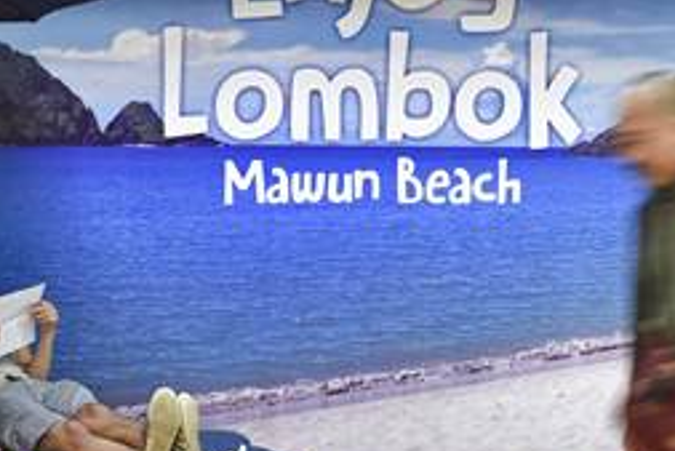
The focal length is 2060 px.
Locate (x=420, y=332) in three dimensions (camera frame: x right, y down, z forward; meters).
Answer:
(0.31, 0.41, 7.82)

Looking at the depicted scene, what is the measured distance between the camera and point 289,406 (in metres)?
7.79

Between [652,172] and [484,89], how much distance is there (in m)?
3.35

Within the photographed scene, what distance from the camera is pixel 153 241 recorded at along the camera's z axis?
779cm

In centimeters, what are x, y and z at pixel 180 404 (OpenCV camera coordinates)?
(-47, 54, 624)

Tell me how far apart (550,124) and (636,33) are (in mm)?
476

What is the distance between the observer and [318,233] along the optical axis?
25.5 feet

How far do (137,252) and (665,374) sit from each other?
372cm

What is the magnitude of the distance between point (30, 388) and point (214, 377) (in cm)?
110

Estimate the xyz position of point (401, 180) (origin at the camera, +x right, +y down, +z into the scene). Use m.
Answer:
(0.24, -0.17, 7.80)

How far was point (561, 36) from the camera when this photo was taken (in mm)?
7779

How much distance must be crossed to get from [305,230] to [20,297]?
3.87 feet

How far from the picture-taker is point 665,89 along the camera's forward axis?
4.41m

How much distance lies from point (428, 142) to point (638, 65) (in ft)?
2.80

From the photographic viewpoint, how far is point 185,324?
7.80 m

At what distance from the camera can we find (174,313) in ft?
25.6

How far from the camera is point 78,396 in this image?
6.79m

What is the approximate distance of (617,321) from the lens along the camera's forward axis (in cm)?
784
